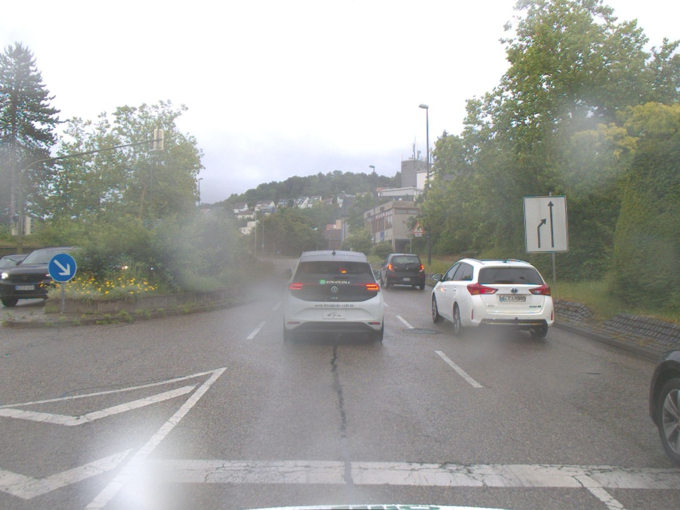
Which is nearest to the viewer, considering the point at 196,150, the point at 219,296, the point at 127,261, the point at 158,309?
the point at 158,309

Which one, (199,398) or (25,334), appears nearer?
(199,398)

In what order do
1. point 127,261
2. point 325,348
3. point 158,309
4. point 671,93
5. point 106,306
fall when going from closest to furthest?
point 325,348 → point 106,306 → point 158,309 → point 127,261 → point 671,93

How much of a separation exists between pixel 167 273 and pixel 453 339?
7.96m

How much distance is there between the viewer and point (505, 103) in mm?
38121

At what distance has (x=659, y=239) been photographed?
1387 centimetres

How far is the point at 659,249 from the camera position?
13.8 meters

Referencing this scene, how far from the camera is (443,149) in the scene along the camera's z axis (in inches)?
1451

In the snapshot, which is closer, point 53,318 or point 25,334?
point 25,334

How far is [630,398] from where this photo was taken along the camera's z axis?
7.54 meters

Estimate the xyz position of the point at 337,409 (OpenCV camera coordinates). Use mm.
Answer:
(-37, 2370, 11058)

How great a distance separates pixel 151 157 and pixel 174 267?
49.9m

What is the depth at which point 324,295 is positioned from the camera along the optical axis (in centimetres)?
1126

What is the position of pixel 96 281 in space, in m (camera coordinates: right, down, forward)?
(-5.77, 0.60, 16.36)

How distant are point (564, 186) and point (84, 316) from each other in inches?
621

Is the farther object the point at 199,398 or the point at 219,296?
the point at 219,296

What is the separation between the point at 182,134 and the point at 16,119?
18971 millimetres

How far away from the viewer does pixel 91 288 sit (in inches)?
597

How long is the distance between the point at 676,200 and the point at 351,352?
7597 mm

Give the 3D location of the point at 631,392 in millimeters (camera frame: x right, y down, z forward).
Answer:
(3377, 1522, 7907)

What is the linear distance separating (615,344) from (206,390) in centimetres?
785

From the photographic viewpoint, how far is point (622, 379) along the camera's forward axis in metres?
8.77

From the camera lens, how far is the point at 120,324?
14.9 m
